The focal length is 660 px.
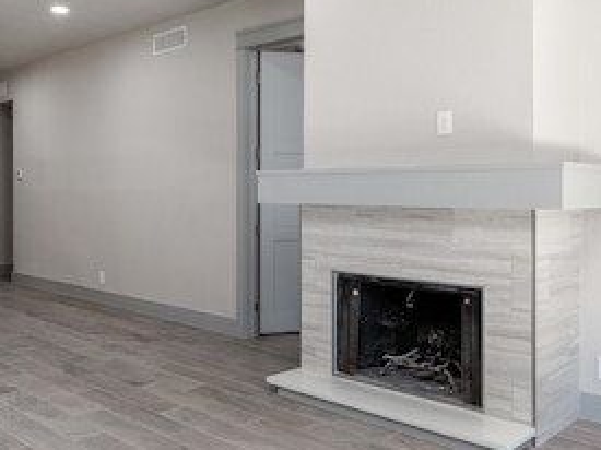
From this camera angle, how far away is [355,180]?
11.0 ft

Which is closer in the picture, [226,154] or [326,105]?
[326,105]

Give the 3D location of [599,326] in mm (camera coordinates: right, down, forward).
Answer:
(1470, 499, 3490)

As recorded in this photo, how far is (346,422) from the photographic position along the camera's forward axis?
3375mm

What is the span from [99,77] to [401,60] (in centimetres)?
409

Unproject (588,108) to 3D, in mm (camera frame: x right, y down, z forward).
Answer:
(1434, -597, 3474)

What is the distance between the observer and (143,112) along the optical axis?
6.08 m

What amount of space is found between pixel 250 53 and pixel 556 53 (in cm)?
253

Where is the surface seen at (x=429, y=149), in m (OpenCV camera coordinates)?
(0.63, -0.39, 3.38)

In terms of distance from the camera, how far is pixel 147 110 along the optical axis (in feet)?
19.8

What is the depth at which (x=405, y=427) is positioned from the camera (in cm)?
323

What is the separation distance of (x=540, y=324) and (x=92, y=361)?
2.84 meters

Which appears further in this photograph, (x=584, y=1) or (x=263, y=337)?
(x=263, y=337)

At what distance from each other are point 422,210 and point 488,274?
1.45 ft

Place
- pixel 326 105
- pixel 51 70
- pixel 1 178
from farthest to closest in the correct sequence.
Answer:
pixel 1 178 → pixel 51 70 → pixel 326 105

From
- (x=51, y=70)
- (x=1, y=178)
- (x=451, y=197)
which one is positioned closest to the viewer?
(x=451, y=197)

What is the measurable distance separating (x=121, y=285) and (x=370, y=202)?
381 centimetres

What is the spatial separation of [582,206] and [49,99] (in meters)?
6.10

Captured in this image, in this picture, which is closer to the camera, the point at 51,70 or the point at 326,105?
the point at 326,105

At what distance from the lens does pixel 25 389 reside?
12.1ft

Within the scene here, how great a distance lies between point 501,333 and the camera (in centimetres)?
315

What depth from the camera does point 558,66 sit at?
328 cm

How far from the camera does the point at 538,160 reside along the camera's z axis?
10.0 feet
